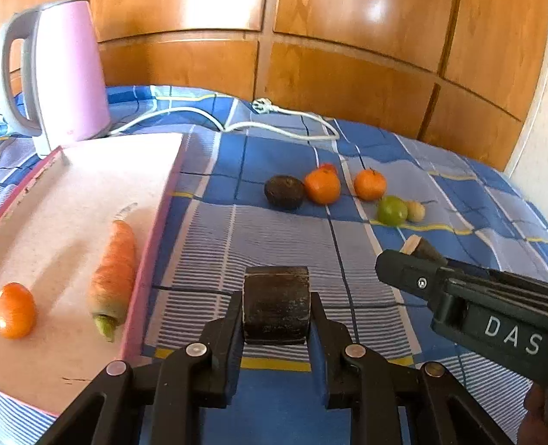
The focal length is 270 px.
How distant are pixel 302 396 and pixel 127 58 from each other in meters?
0.600

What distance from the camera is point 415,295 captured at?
111mm

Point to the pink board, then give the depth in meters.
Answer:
[60,205], 0.214 meters

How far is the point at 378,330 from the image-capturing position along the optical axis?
0.163m

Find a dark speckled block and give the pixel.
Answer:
[276,306]

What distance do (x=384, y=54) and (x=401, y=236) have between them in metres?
0.404

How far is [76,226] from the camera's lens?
0.642 feet

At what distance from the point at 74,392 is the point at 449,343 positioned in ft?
0.838

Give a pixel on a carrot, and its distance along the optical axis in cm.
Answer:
(114, 270), 13.7 cm

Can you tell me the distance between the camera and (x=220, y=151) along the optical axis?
1.046ft

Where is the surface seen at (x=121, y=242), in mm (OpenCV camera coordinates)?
(-106, 13, 162)

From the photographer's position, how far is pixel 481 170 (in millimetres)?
478

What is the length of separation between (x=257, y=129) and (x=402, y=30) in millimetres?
384

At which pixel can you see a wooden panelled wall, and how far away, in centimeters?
(320, 15), 37.8 centimeters

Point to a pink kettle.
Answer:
(60, 71)

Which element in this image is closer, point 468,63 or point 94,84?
point 94,84

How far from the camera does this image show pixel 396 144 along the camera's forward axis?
17.90 inches

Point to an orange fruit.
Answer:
(15, 311)

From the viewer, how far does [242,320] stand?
10.2 centimetres

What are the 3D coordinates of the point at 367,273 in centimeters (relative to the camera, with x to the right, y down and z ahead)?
(7.6, 4.1, 20.6)

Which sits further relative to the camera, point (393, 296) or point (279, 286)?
point (393, 296)

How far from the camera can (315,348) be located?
3.29 inches

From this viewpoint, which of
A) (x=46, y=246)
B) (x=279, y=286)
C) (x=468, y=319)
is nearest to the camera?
(x=468, y=319)
